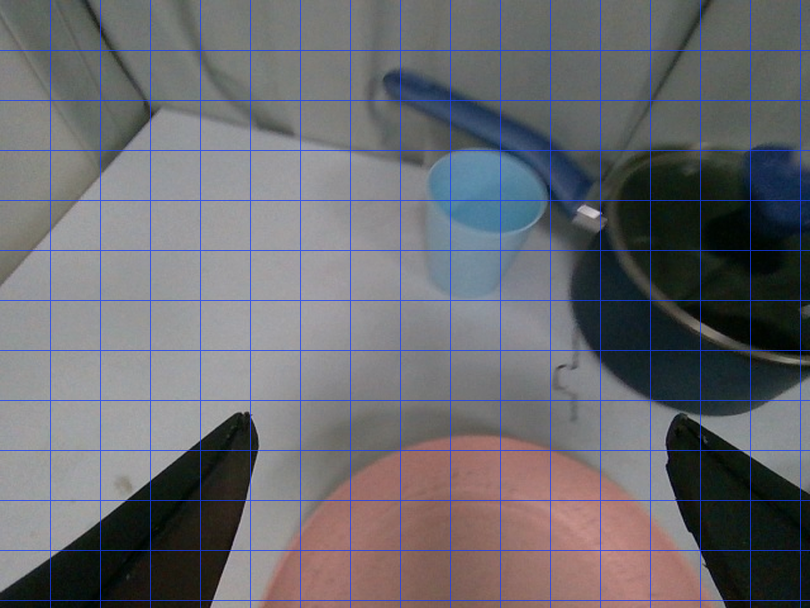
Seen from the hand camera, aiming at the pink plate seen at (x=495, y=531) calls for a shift down.
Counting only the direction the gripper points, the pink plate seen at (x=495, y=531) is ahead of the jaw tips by 4 inches.
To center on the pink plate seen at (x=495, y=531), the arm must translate right.
